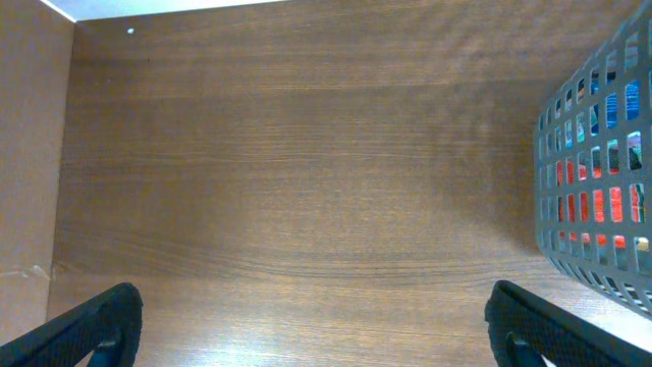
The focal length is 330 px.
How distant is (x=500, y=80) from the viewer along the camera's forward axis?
446 millimetres

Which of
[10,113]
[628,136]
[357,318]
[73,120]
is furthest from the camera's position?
[73,120]

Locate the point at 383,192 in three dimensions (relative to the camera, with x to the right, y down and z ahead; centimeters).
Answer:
(7.6, 1.0, 45.7)

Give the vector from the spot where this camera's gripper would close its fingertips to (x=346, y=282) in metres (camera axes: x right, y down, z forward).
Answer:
(0.026, 0.100, 0.356)

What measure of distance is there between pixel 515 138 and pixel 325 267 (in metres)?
0.308

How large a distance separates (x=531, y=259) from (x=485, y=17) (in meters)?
0.333

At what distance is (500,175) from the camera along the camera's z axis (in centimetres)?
43.3

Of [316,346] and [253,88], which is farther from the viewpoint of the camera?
[253,88]

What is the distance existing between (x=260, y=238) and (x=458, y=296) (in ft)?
0.920

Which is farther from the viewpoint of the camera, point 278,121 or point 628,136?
point 278,121

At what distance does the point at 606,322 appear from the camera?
39.3 centimetres

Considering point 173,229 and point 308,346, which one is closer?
point 308,346

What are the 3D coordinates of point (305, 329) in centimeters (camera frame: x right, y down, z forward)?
(-3.2, 19.9, 45.3)

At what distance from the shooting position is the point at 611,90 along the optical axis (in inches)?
9.68

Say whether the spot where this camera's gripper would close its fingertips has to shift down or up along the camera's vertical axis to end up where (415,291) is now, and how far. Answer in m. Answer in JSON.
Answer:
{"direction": "down", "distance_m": 0.106}

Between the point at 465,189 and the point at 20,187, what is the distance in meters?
0.652

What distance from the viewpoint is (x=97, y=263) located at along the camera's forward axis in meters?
0.520

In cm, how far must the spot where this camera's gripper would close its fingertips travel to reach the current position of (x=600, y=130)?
28.2

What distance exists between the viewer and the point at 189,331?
1.578ft

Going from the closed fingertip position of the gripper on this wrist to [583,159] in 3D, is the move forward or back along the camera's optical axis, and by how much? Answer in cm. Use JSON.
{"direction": "forward", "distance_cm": 19.7}

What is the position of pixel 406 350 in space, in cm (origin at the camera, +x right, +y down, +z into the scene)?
(10.2, 21.5, 42.9)

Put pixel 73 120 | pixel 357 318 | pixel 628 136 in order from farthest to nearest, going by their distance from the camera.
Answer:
pixel 73 120, pixel 357 318, pixel 628 136

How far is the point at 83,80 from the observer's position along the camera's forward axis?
565mm

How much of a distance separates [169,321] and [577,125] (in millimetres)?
564

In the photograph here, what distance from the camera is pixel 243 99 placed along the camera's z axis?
20.02 inches

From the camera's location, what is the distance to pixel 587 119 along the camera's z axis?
0.928 feet

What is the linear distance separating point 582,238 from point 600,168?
7.1 centimetres
